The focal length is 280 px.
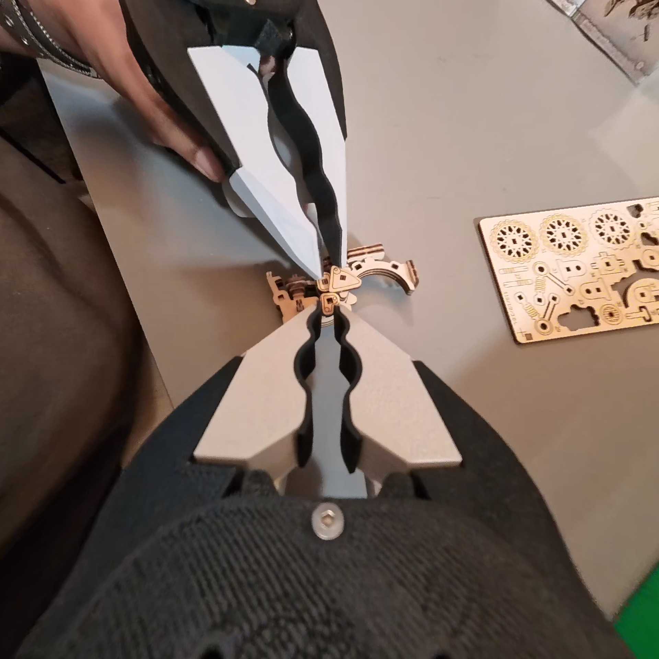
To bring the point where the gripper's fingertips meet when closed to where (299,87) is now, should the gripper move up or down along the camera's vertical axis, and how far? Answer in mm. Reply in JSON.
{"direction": "up", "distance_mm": 98}

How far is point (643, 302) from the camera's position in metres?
0.18

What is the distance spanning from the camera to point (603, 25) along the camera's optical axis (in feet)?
0.78

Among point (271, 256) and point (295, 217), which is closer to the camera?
point (295, 217)

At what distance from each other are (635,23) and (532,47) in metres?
0.07

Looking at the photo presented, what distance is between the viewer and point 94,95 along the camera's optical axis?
0.22 m

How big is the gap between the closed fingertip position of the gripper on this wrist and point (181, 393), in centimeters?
10.3

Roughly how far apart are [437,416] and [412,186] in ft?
0.61

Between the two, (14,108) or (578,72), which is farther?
(14,108)

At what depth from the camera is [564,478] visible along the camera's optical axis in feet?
0.52

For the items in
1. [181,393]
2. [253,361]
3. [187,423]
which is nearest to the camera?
[187,423]

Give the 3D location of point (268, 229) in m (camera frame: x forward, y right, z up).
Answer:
(0.137, -0.030, 0.050)

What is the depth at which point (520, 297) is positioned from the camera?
0.18m

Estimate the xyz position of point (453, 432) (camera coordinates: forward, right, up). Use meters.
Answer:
(0.070, 0.032, -0.026)

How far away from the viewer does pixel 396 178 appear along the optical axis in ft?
0.68

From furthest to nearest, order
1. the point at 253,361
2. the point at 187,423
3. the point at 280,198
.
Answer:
the point at 280,198 → the point at 253,361 → the point at 187,423

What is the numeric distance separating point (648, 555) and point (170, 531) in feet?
0.78

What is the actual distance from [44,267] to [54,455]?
12.0 cm

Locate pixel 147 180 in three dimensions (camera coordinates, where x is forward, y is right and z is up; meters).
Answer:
(0.201, -0.132, 0.109)

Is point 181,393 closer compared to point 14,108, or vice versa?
point 181,393

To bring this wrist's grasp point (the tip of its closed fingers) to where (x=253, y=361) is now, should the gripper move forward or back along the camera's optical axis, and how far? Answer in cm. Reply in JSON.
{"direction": "back", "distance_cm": 5.9}

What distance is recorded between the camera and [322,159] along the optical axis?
13.8 centimetres

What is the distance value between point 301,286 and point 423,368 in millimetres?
96

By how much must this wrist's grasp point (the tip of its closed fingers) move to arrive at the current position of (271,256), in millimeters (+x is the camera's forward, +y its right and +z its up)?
(35, -40, 35)

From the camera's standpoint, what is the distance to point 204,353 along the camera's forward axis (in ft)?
0.56

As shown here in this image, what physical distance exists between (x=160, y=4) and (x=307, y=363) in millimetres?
134

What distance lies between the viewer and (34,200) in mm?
196
